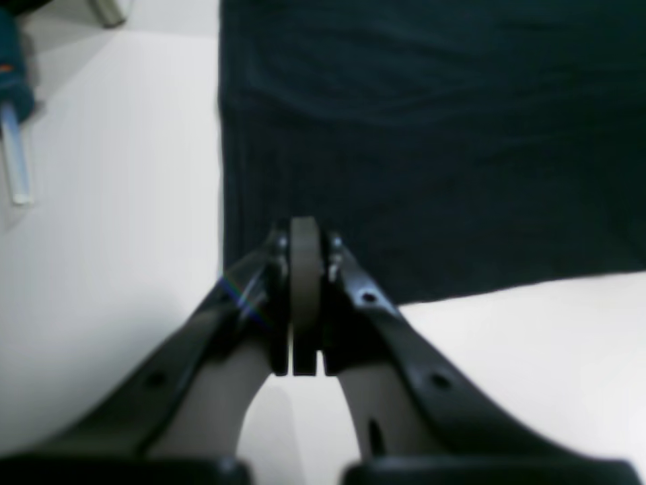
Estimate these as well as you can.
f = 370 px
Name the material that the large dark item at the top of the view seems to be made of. Fabric
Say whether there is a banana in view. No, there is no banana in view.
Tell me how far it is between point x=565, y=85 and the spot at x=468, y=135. about 81 mm
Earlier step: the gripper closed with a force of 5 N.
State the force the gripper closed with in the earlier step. 5 N
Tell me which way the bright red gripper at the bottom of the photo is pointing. The gripper is black, pointing up.
